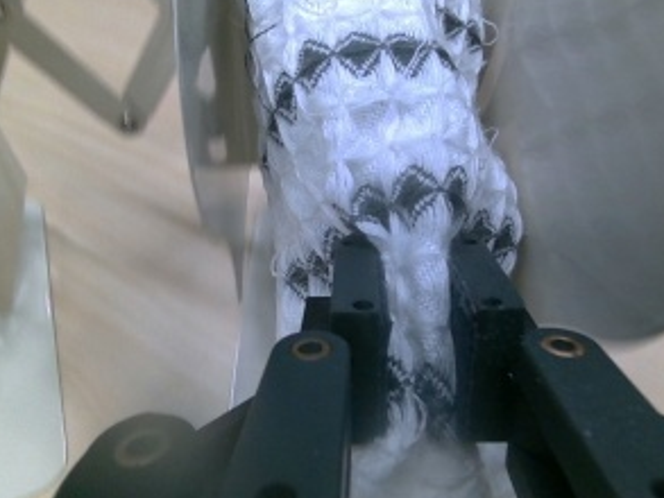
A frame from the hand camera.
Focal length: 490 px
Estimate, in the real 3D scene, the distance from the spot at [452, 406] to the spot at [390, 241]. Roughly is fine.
That's roughly 32 mm.
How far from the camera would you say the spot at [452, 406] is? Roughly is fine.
Estimated at 87 mm.
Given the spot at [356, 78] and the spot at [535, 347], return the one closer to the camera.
Looks like the spot at [535, 347].
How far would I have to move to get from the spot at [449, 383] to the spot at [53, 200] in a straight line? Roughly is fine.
~228 mm
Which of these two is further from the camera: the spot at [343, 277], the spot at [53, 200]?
The spot at [53, 200], I'd say.
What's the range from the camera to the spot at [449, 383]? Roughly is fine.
87 mm, roughly.
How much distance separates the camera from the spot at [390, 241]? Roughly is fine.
94 mm or so.
